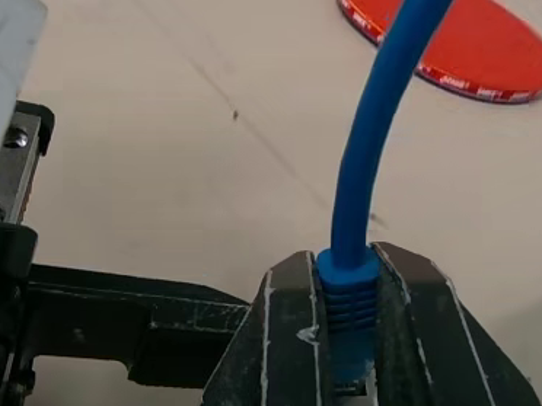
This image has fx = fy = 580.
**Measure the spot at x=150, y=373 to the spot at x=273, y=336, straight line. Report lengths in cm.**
6.2 cm

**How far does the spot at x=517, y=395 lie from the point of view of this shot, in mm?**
62 mm

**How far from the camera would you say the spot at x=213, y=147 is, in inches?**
9.4 in

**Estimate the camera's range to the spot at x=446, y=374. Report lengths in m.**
0.063 m

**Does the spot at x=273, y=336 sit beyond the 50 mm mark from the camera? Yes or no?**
yes

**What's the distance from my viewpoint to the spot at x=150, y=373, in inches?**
4.8 in

